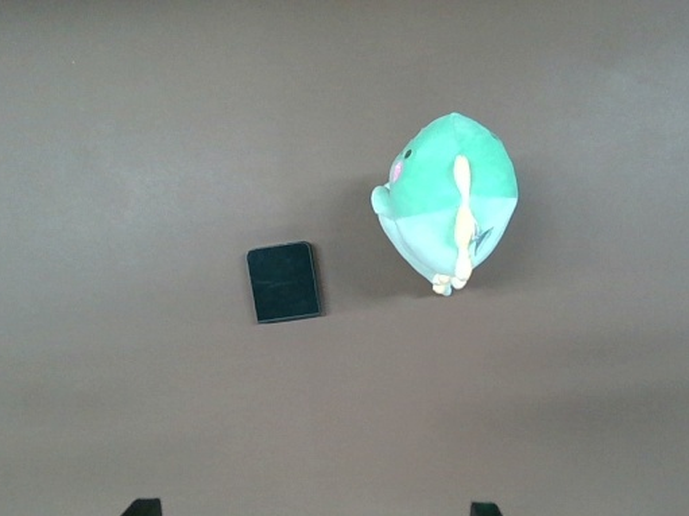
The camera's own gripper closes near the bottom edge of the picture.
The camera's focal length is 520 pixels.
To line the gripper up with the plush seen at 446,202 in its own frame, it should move 3.3 inches right and 5.0 inches up.
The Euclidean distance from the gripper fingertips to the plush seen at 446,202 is 11.6 inches.
